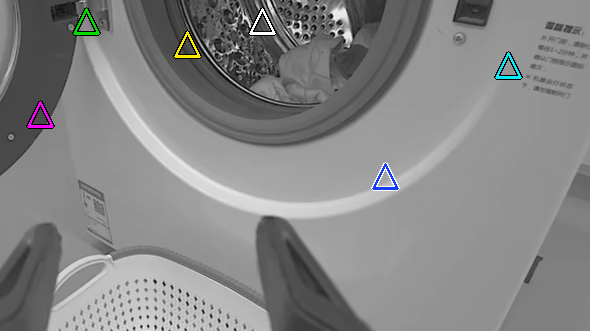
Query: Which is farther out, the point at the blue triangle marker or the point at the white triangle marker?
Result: the point at the white triangle marker
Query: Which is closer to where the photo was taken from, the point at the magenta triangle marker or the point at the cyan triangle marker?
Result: the point at the cyan triangle marker
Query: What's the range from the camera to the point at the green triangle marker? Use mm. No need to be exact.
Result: 582 millimeters
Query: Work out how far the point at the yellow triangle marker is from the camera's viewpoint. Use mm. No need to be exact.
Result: 602 millimeters
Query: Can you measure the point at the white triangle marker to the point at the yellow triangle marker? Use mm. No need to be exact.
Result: 194 millimeters
